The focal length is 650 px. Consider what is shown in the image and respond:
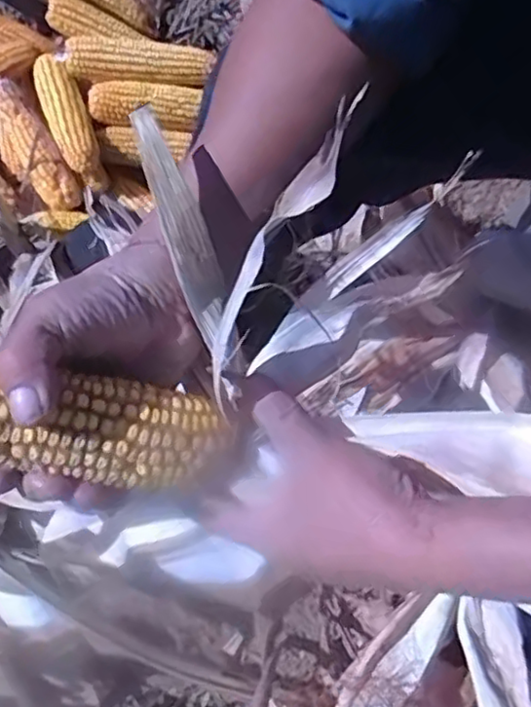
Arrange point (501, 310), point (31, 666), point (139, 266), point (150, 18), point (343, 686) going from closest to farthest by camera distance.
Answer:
point (139, 266) → point (343, 686) → point (31, 666) → point (501, 310) → point (150, 18)

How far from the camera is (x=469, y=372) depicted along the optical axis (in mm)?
721

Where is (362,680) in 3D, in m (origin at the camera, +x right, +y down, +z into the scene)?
(0.069, 0.232, 0.472)

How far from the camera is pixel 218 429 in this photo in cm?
31.0

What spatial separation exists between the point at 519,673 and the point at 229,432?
320 mm

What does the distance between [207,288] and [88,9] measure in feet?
2.100

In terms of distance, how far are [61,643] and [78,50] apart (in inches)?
26.13

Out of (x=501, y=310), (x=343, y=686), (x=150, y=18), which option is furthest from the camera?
(x=150, y=18)

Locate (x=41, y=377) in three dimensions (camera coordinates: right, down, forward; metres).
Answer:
(-0.089, 0.009, 0.258)

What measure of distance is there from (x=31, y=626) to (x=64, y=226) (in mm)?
428

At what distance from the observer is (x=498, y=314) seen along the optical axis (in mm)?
729

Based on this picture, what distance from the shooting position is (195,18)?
85.6 centimetres

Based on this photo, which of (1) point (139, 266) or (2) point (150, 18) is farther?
(2) point (150, 18)

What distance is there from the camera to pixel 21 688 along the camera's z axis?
614 millimetres

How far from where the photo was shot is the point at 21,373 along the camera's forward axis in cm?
25.5

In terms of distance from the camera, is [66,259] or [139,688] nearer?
[139,688]

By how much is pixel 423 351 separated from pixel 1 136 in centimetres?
58.0

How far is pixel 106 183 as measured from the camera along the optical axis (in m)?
0.792

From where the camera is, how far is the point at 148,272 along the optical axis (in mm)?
302

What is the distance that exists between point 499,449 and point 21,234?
617 mm

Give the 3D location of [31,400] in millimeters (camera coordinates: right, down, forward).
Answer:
(-92, 18, 255)

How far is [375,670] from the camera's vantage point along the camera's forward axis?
0.478 metres

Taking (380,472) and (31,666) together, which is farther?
(31,666)
